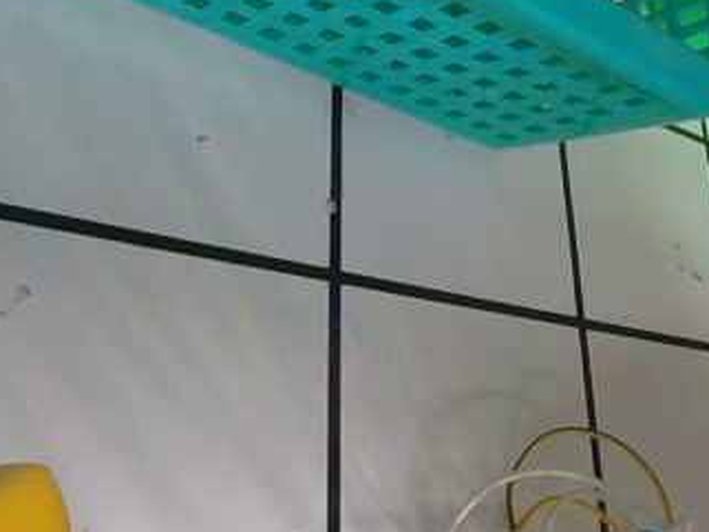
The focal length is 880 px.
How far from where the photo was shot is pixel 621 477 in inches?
11.34

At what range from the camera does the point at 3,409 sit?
0.194 meters

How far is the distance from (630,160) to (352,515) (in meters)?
0.193

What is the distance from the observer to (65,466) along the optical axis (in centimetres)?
19.8

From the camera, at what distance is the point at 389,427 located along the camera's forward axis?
0.245m

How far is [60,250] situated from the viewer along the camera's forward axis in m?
0.210

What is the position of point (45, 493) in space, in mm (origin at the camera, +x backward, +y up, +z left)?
(-98, -23, 32)

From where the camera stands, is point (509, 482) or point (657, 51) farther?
point (509, 482)

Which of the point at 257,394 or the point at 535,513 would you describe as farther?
the point at 535,513

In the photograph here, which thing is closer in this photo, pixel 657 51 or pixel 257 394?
pixel 657 51

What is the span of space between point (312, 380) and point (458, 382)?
4.9 centimetres

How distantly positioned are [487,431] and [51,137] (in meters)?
0.144

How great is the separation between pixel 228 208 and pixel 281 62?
0.169ft

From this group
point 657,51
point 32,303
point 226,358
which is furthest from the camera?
point 226,358

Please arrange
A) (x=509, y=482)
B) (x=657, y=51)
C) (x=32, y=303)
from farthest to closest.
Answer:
(x=509, y=482) → (x=32, y=303) → (x=657, y=51)

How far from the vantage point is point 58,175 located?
214 millimetres

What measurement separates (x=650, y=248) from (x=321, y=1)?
186mm

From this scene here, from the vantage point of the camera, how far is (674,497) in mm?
300

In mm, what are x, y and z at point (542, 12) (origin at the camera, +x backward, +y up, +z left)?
(-164, 49, -36)

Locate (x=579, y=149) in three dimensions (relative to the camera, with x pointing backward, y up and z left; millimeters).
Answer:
(-329, 45, -87)

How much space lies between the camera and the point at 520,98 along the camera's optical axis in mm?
243

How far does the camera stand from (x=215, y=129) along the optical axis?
0.241 meters

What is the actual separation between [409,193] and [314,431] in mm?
81
